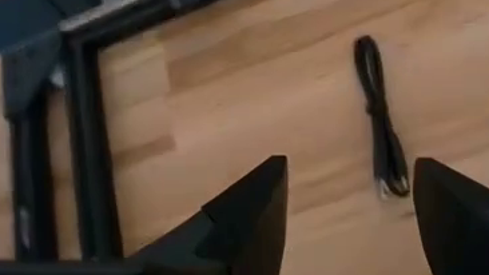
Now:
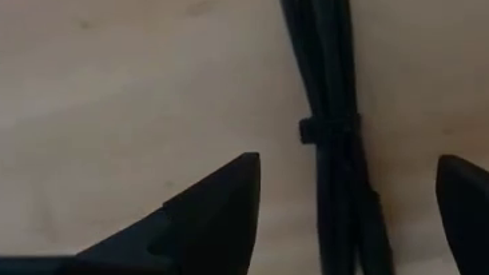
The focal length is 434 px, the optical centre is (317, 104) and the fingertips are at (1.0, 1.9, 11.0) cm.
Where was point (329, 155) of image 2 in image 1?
[376, 118]
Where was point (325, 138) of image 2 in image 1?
[375, 114]
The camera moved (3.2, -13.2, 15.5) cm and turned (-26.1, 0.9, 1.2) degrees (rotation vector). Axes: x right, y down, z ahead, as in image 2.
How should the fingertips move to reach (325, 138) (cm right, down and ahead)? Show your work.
In image 1: (375, 114)
Lens distortion: small
Without the rotation = (375, 114) rotated by (26.1, -0.9, -1.2) degrees = (371, -97)
Parallax in y = -97 - 138 = -235 px
Pixels from centre = -97 - 104 = -201 px
Depth = (focal length · move down - pixels from centre · move ahead) / parallax = (434 · (-13.2) - (-201) · 15.5) / (-235) = (-5728.8 - (-3115.5)) / (-235) = -2613.3 / (-235) = 11.1 cm
Right of the camera = (x - centre x) · depth / focal length = (325 - 317) · 11.1 / 434 = 0.2 cm
Down from the camera = (y - centre y) · depth / focal length = (138 - 104) · 11.1 / 434 = 0.9 cm
Offset = (right, down, depth) - fingertips = (0.2, 0.9, 11.1) - (1.0, 1.9, 11.0) = (-0.8, -1.0, 0.1) cm
Between the fingers? yes
